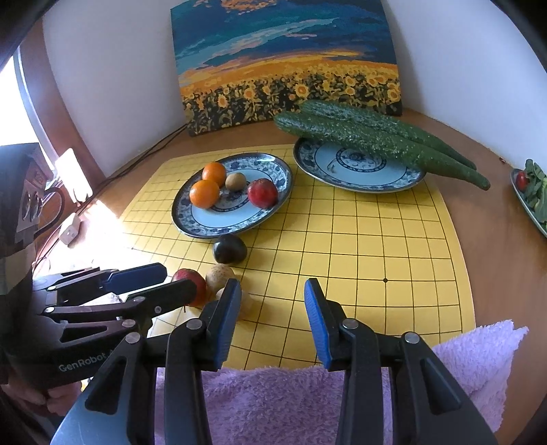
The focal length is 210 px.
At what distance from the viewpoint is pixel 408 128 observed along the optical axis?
0.20 m

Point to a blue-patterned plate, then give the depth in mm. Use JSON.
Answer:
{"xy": [270, 171], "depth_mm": 255}

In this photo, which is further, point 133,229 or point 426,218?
point 133,229

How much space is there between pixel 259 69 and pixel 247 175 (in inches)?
10.73

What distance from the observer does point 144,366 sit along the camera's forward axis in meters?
0.05

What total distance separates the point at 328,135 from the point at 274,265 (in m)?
0.17

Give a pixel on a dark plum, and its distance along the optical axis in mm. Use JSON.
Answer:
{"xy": [230, 249], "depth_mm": 169}

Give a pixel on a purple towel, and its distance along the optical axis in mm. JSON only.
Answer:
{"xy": [308, 404], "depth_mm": 90}

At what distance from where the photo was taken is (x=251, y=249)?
0.19 m

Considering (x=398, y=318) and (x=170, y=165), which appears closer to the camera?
(x=398, y=318)

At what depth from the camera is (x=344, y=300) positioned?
14.4 cm

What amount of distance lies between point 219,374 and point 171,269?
4.81 inches

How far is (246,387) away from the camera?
0.316 ft

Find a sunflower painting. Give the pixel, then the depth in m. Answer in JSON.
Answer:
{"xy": [287, 68], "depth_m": 0.335}

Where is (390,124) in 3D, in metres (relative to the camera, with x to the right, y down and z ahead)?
(0.144, -0.131, 0.208)

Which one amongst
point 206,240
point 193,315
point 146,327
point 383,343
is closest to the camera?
point 383,343

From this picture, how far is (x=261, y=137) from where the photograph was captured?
0.35m

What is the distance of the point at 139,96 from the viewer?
38.7 cm

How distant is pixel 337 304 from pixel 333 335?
0.02 metres

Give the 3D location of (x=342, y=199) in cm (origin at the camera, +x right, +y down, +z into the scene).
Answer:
(7.2, -3.2, 21.1)

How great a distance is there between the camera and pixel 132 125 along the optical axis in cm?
42.3

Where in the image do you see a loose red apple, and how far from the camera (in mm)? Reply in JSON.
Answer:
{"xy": [199, 289], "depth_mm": 151}
